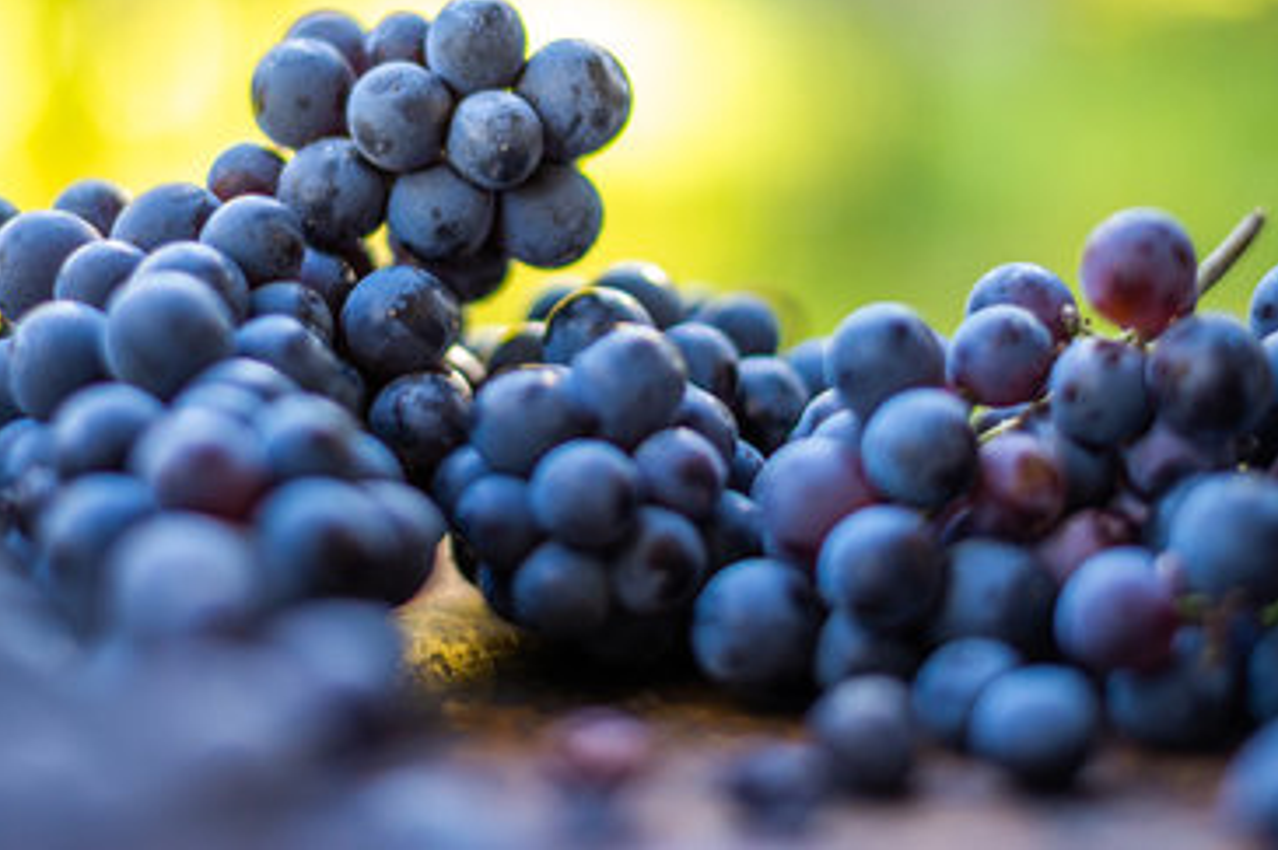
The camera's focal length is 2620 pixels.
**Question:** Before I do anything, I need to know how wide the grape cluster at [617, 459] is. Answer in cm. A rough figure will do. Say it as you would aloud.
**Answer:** Five centimetres.

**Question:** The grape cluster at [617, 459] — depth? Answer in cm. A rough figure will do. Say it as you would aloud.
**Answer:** Thirty-three centimetres.

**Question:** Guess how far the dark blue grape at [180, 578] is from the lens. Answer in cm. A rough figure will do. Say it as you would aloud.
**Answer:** Twenty-seven centimetres.

